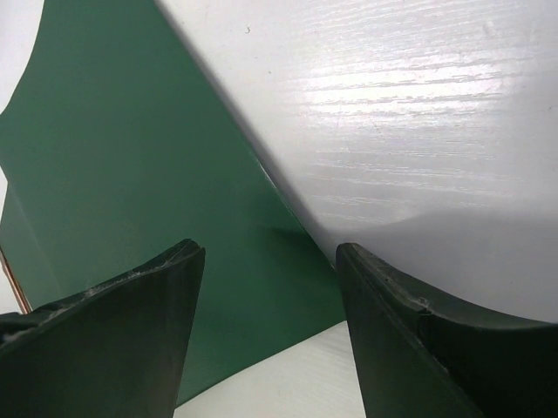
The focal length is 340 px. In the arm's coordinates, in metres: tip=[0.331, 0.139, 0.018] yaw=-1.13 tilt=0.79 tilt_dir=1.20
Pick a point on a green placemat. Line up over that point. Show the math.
Green placemat: at (126, 160)
Spot straight below the gripper: (294, 242)
Gap right in the picture ≈ -0.125 m
Gap up in the picture ≈ 0.026 m
Picture right, in the arm's axes = (cos(yaw), sin(yaw)) = (cos(-1.13), sin(-1.13)) = (0.427, -0.904)
Picture up, in the arm's axes = (-sin(yaw), cos(yaw)) = (0.904, 0.427)
Move = gap right · picture right + gap up · picture up = -0.125 · (0.427, -0.904) + 0.026 · (0.904, 0.427) = (-0.030, 0.124) m
Target = tip + move = (0.331, 0.139) + (-0.030, 0.124) = (0.301, 0.263) m
Distance to move = √((-0.030)² + 0.124²) = 0.128 m
Already lined up (within 0.02 m)? 0.128 ≥ 0.02, so no
